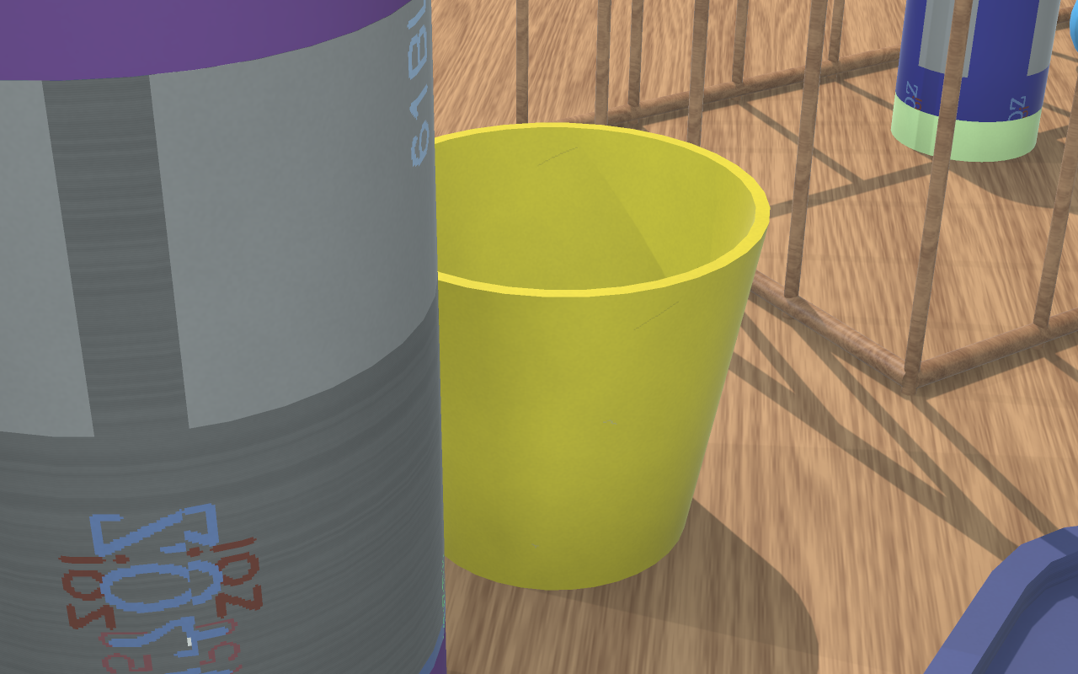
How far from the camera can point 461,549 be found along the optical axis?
35.5cm

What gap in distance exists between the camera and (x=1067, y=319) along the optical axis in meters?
0.450

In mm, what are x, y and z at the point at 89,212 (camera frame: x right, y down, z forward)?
(-54, -15, 193)

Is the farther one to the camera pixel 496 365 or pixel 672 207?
pixel 672 207

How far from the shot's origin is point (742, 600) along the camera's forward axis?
350mm

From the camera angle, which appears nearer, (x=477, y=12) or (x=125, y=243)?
(x=125, y=243)

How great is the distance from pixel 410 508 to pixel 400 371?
0.025 metres

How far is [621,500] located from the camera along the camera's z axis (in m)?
0.339

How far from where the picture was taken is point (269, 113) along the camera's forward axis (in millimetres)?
196

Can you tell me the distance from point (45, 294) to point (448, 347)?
0.127m

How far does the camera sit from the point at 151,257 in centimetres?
19.8

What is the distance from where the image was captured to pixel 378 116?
21.1 centimetres

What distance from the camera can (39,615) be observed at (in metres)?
0.224

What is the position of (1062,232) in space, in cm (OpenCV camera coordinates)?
(14.1, -2.8, 43.2)

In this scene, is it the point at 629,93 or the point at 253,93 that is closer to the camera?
the point at 253,93

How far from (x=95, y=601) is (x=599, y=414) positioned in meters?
0.126

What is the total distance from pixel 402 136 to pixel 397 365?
34 mm
